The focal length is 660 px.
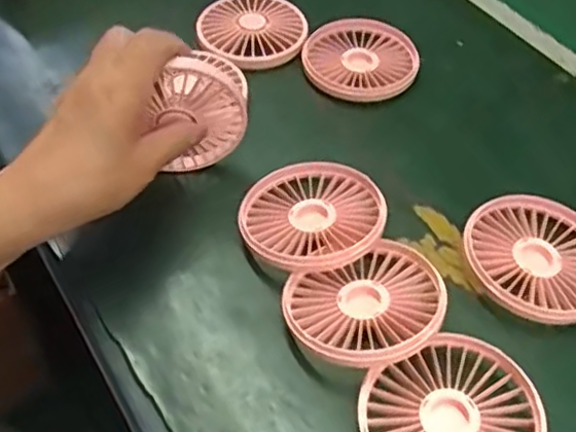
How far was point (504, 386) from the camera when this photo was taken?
0.34m

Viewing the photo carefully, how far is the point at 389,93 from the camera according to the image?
49.5cm

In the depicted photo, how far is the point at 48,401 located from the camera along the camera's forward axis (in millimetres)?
1014

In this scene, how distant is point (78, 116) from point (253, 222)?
0.410ft

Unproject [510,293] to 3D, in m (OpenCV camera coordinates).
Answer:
(0.126, 0.044, 0.377)

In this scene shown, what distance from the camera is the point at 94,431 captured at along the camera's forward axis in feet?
3.40

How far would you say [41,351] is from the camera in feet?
3.24

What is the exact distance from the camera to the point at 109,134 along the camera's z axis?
346mm

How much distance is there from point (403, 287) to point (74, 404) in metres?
0.80

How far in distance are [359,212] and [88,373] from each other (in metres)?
0.74

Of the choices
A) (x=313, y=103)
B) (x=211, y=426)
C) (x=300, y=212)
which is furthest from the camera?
(x=313, y=103)

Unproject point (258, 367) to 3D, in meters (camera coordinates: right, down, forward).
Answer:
(-0.016, 0.082, 0.358)

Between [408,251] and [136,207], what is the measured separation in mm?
181

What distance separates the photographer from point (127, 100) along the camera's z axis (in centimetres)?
35.1

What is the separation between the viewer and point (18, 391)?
1.00 metres

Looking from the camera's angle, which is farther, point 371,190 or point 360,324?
point 371,190

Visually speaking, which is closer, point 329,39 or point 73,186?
point 73,186

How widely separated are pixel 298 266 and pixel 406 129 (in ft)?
0.54

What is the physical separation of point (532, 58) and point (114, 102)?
1.130 feet

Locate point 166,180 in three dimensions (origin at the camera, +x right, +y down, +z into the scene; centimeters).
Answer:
(-8.2, -2.4, 44.3)

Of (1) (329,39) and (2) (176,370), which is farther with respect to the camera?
(1) (329,39)

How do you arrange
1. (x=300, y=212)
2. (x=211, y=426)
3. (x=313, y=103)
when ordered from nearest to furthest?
(x=211, y=426) → (x=300, y=212) → (x=313, y=103)

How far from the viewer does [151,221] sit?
437mm
